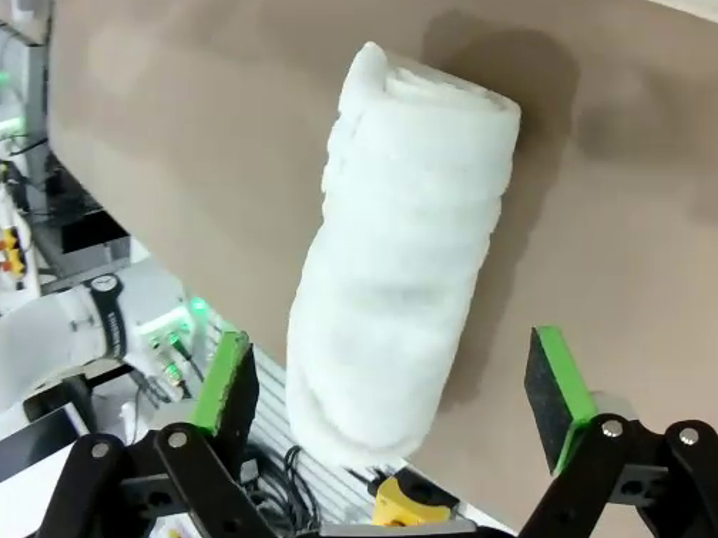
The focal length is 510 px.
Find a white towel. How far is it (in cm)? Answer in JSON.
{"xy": [401, 293], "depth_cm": 21.8}
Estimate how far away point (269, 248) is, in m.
0.374
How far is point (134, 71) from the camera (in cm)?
46.1
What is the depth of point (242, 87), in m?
0.360
